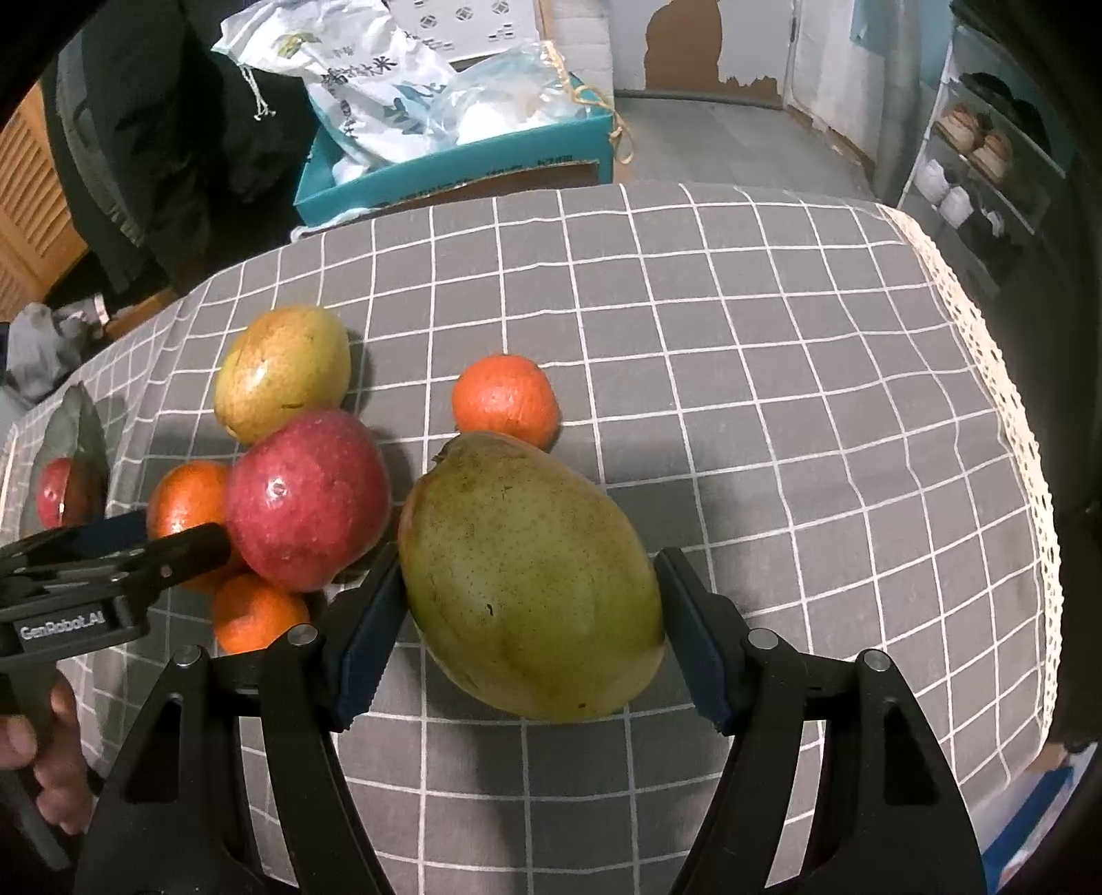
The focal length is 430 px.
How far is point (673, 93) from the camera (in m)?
1.07
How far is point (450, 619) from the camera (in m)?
0.08
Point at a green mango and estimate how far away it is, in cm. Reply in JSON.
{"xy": [529, 579], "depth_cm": 7.8}
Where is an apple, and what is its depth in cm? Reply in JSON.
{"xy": [308, 495], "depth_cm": 13.0}
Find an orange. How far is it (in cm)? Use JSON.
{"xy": [503, 393], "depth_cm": 16.0}
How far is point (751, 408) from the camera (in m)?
0.18
